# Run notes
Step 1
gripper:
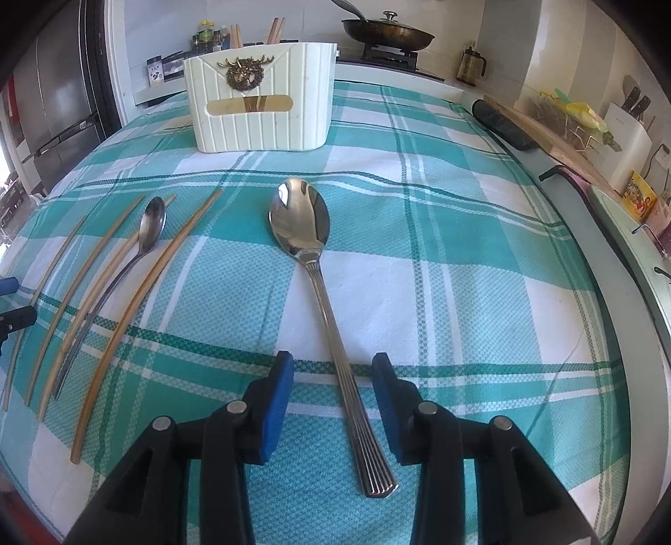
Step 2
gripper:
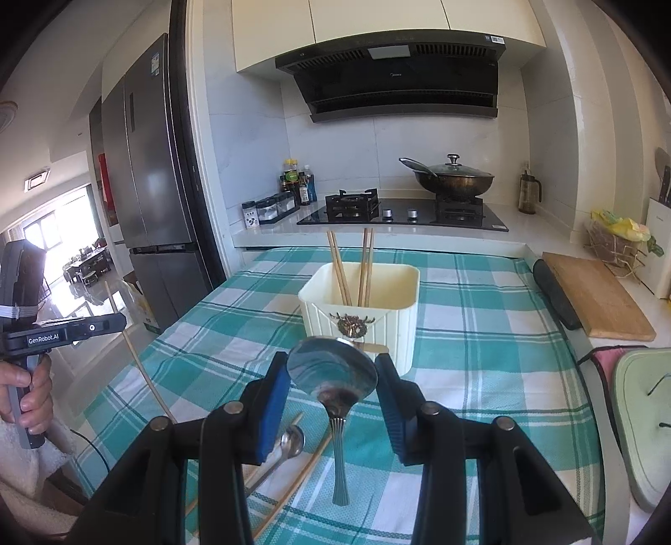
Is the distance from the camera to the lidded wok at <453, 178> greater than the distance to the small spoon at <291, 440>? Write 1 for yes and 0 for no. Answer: 1
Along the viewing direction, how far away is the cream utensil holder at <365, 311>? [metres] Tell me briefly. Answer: The depth is 0.310 metres.
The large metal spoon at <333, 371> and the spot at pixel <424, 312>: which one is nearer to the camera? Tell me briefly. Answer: The large metal spoon at <333, 371> is the nearer one.
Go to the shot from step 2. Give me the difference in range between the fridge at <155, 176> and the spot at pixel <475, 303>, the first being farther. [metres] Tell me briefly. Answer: Looks like 0.394 metres.
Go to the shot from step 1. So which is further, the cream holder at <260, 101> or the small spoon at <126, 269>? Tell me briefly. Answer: That's the cream holder.
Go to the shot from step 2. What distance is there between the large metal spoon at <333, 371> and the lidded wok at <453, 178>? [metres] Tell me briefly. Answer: Looks like 0.842 metres.
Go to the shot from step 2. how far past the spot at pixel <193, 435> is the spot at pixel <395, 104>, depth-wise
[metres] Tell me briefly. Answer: Estimated 0.827 metres.
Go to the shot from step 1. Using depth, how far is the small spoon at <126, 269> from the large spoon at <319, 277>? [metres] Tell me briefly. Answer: approx 0.148 metres
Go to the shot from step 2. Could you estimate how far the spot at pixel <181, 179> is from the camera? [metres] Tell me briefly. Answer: About 0.817 metres from the camera.
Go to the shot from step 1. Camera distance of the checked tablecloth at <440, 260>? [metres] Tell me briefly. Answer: Maybe 0.171 metres.
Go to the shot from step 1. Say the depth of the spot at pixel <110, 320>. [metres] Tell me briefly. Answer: The spot at pixel <110, 320> sits about 0.125 metres away.
